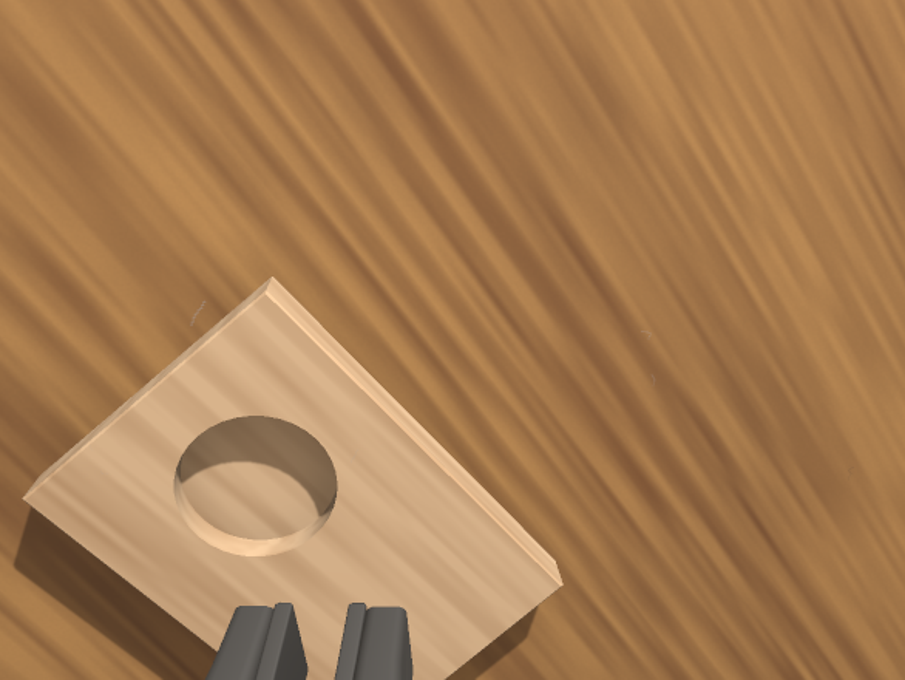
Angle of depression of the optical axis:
70 deg
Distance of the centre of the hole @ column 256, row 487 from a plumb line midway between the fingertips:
3.0 centimetres
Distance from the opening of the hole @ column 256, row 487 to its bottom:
0.7 centimetres
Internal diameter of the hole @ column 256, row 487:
3.5 centimetres
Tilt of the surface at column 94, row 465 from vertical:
90 deg
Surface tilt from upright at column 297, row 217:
90 deg
